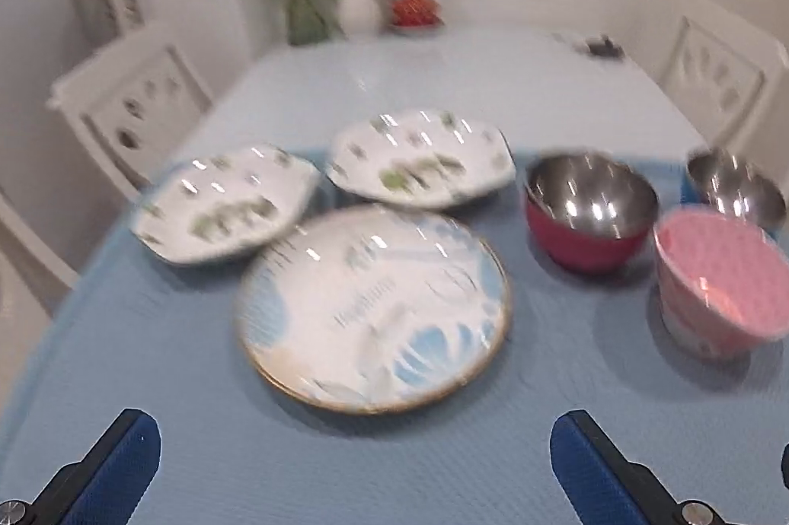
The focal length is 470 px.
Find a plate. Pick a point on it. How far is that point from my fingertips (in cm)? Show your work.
Where the fingertips would meet: pixel (351, 400), depth: about 13.1 cm
Plate: pixel (426, 160), depth: about 49.2 cm
Forward = object depth - fingertip depth = 49.2 - 13.1 = 36.1 cm
Right of the fingertips: about 8.0 cm
Down from the fingertips: about -16.2 cm
Distance = sqrt(forward^2 + right^2 + down^2) = sqrt(36.1^2 + 8.0^2 + (-16.2)^2) = 40.4 cm
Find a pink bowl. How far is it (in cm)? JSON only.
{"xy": [731, 291], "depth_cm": 30.6}
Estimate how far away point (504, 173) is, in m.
0.425
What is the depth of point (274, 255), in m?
0.384
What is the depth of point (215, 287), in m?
0.400
